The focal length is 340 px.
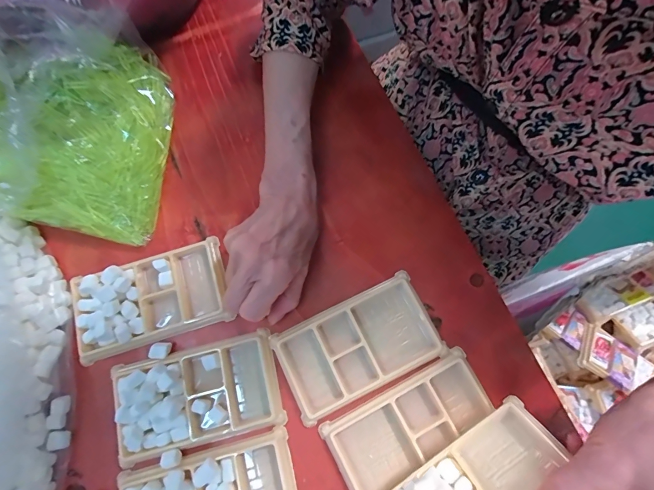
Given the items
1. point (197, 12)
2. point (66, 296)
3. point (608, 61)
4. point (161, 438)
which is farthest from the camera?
point (197, 12)

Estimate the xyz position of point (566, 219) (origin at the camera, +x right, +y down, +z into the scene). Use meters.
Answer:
(0.265, -0.028, 0.381)

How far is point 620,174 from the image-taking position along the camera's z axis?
0.814 ft

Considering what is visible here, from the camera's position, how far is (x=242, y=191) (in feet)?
1.124

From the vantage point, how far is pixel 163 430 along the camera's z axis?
0.920 feet

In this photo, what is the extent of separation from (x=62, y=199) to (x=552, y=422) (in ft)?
1.540

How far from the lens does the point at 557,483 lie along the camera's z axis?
0.204 metres

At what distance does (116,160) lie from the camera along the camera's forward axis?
0.318m

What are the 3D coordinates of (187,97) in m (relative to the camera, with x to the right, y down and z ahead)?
(-0.150, -0.158, 0.371)

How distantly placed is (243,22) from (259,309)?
33.3 cm

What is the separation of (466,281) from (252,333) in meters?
0.200

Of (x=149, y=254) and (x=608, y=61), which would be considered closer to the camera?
(x=608, y=61)

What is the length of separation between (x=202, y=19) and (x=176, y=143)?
0.162 meters

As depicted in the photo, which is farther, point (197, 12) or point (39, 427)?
point (197, 12)

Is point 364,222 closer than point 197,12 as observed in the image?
Yes

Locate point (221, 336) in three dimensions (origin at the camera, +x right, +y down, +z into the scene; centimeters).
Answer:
(-9.5, 8.3, 31.1)

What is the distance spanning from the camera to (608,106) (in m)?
0.221

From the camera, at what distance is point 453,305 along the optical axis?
311 millimetres

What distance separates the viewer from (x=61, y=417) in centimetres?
28.7

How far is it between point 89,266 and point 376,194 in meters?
0.279

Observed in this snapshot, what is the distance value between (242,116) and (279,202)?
0.130m

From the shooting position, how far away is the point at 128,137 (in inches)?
12.88

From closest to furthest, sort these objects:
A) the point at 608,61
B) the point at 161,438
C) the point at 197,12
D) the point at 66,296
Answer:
the point at 608,61 → the point at 161,438 → the point at 66,296 → the point at 197,12
